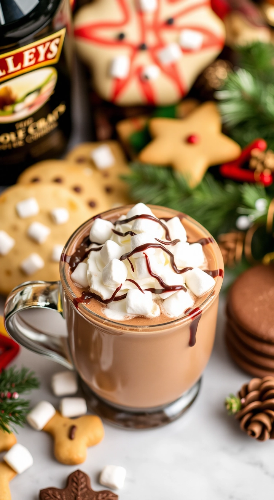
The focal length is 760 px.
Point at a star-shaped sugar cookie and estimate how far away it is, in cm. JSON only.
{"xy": [190, 143], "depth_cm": 51.9}
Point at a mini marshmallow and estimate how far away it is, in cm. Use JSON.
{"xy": [41, 415], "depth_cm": 42.9}
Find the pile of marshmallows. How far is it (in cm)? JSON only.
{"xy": [121, 271], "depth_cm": 36.5}
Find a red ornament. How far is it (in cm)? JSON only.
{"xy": [243, 173], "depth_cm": 51.0}
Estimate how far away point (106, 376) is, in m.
0.398
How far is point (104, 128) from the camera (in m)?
0.561
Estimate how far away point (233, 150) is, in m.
0.511
